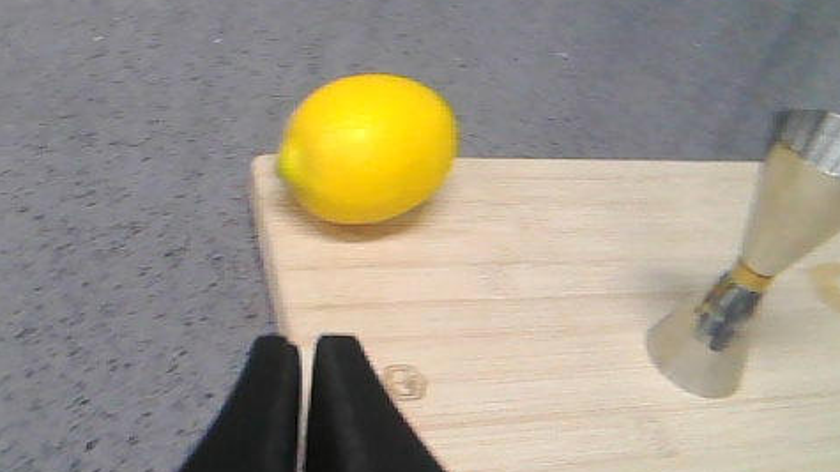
Which of the jigger or the pale brown stain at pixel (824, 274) could the wrist camera touch with a longer straight move? -> the pale brown stain
Suppose a robot labels objects in order along a horizontal pass, and the lemon gets a later label than the pale brown stain. Did it start at the left or right? -> right
Reading the image from left to right, which do you come to first, the jigger or the lemon? -> the lemon
If the arm drove the camera straight at either of the pale brown stain or the jigger at the same speed, which would leave more time to stop before impact? -> the pale brown stain
Is the gripper's left side, from the camera's view, the side facing the jigger? -> no
If an object at the centre and the pale brown stain were listed from left to right, would the pale brown stain be listed before or after the centre object? -> after
